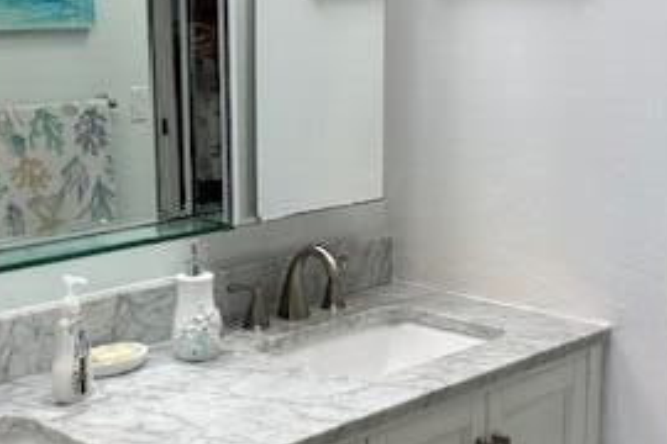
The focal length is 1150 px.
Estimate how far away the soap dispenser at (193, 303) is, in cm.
206.6
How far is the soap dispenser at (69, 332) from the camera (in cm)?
183.6
